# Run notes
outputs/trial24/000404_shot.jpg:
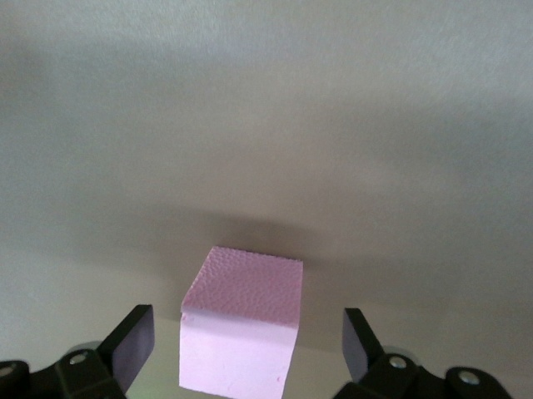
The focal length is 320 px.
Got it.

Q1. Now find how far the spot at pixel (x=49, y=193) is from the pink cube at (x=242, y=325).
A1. Looks like 15.9 centimeters.

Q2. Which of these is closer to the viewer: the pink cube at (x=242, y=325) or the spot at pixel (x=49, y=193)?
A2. The pink cube at (x=242, y=325), by the look of it.

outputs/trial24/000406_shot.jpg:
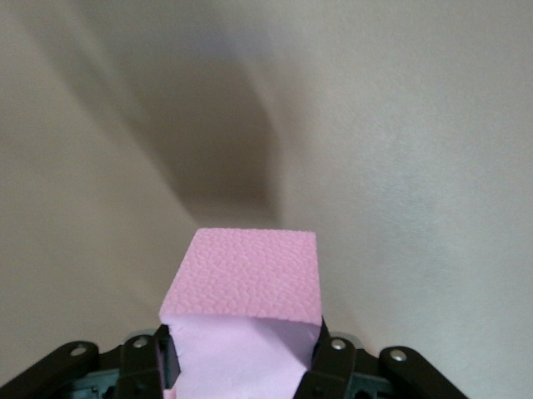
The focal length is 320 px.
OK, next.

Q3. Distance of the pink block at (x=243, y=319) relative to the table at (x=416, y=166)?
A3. Approximately 15.2 centimeters.

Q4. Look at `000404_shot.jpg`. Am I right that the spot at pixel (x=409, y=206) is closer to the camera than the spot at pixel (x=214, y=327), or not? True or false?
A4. false

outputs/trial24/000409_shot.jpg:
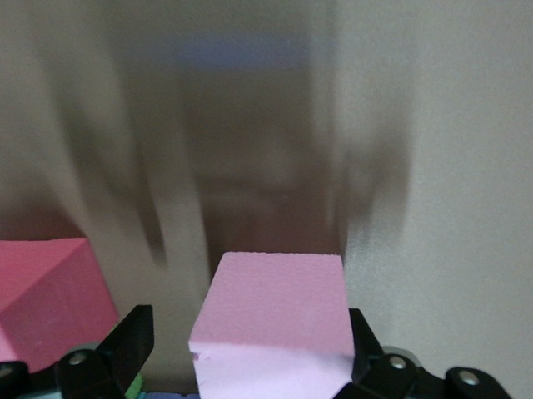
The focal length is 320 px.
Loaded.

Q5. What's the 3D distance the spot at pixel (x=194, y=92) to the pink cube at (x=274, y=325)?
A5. Around 10.0 centimeters.

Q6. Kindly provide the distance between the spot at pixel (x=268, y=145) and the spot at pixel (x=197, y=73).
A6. Roughly 4.2 centimeters.

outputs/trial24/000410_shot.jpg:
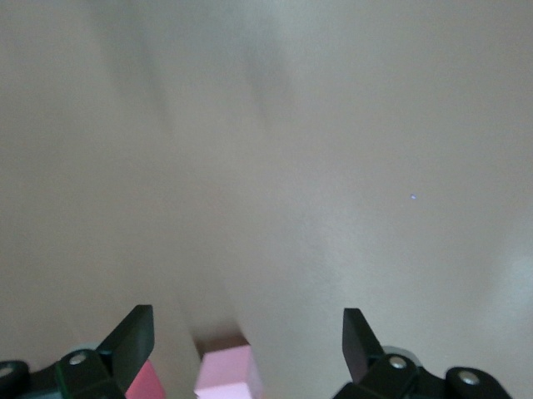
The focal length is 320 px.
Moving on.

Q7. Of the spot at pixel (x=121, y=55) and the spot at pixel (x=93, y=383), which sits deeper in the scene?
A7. I'd go with the spot at pixel (x=121, y=55).

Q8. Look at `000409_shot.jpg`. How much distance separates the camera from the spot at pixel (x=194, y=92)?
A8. The spot at pixel (x=194, y=92) sits about 13.6 centimeters away.

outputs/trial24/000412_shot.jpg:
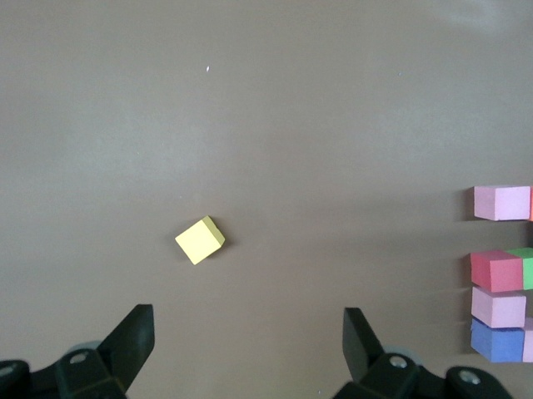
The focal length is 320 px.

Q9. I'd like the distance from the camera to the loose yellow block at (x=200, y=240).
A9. That's 56.7 centimeters.

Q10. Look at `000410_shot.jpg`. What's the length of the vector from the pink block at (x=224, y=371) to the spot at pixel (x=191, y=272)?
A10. It's about 12.1 centimeters.

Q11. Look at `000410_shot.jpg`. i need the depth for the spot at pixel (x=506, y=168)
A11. Somewhere near 34.2 centimeters.

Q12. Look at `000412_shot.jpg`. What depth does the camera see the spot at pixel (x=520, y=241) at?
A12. I'd estimate 64.7 centimeters.

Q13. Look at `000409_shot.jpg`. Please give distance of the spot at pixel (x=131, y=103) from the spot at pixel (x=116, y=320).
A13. It comes to 13.4 centimeters.

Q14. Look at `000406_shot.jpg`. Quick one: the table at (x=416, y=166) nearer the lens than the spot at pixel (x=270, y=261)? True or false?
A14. false

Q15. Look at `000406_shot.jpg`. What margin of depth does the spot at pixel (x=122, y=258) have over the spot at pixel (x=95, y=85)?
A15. 7.1 centimeters farther.

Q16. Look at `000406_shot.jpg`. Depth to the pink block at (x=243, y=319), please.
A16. Approximately 11.3 centimeters.

